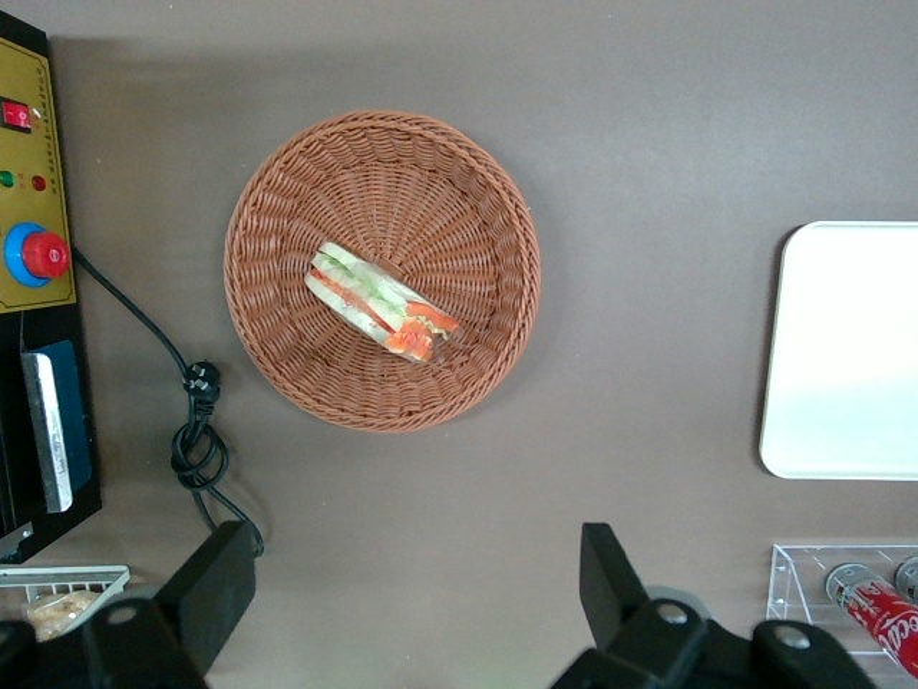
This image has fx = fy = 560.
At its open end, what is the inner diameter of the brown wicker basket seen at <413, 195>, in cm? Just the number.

27

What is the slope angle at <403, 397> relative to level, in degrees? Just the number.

52

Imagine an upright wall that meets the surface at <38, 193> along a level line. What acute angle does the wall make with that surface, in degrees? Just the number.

3

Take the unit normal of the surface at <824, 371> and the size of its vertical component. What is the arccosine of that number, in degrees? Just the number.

1

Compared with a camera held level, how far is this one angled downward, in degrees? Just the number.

79

